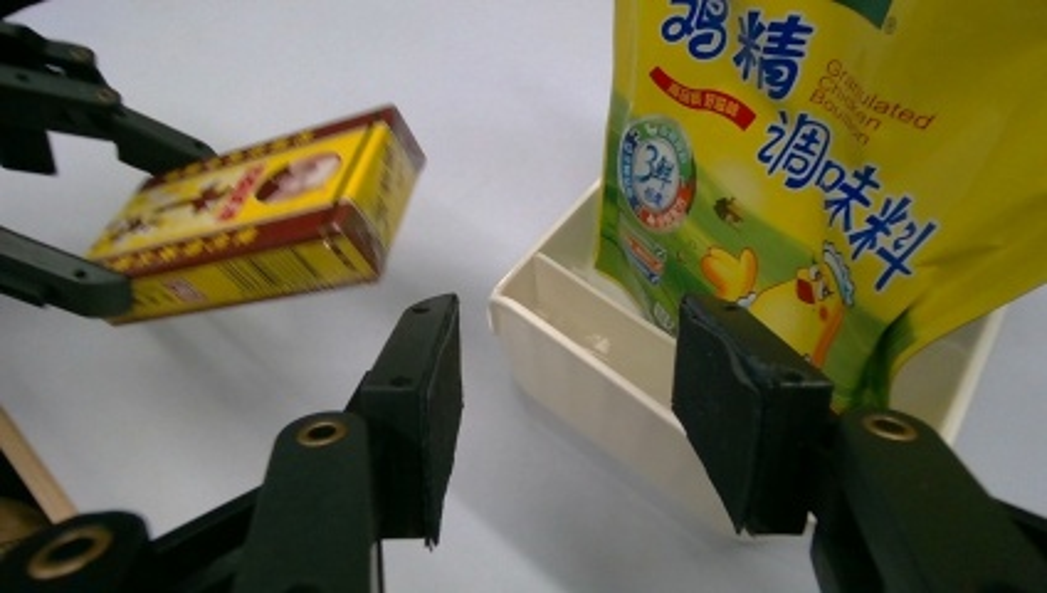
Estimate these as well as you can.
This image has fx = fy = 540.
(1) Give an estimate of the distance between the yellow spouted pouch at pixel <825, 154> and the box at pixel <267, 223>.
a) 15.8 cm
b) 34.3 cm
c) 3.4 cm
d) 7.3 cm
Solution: a)
